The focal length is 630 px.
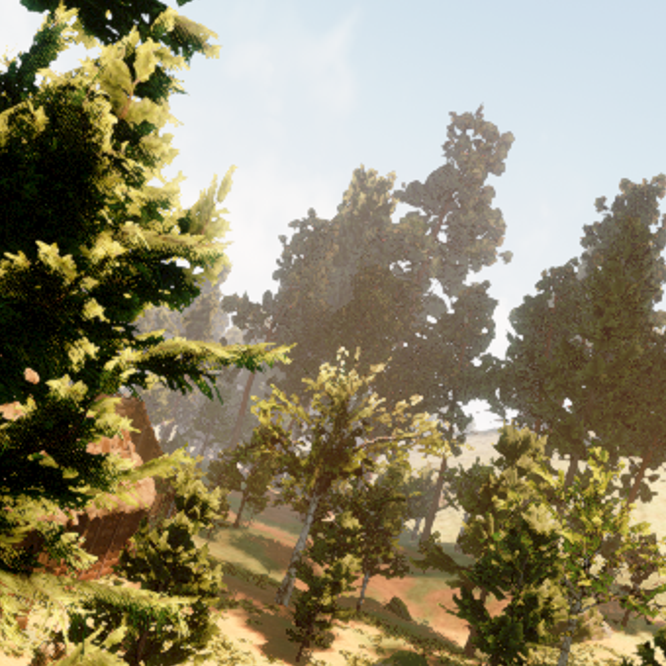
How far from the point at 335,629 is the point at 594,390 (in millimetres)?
35199

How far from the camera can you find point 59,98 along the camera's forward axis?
328 cm

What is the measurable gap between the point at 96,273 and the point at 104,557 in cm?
2595

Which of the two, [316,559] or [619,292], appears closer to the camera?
[316,559]

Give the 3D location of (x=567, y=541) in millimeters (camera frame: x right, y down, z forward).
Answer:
(9910, 8928, 25573)

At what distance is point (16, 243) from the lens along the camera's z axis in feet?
10.7

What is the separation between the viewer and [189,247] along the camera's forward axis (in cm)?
378

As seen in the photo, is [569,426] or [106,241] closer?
[106,241]

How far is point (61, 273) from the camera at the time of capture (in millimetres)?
2978

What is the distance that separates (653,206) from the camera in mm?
67507

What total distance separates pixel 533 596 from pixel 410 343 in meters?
50.5

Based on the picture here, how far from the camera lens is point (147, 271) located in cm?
388

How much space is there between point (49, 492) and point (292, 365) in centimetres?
7059

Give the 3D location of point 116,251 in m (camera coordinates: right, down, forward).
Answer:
(-1.02, -0.36, 3.04)

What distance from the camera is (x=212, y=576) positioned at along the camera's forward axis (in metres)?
14.7

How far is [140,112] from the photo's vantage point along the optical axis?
3.50 meters

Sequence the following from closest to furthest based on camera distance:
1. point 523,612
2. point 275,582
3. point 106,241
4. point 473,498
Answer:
point 106,241, point 523,612, point 275,582, point 473,498

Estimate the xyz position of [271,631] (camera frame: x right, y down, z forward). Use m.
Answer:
(-2.83, 13.70, 27.05)

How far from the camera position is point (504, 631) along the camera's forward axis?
2106 centimetres

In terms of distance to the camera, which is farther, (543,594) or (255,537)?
(255,537)

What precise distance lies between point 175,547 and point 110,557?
14.4m

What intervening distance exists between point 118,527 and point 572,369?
44042mm

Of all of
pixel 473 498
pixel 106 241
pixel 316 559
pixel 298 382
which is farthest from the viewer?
pixel 298 382
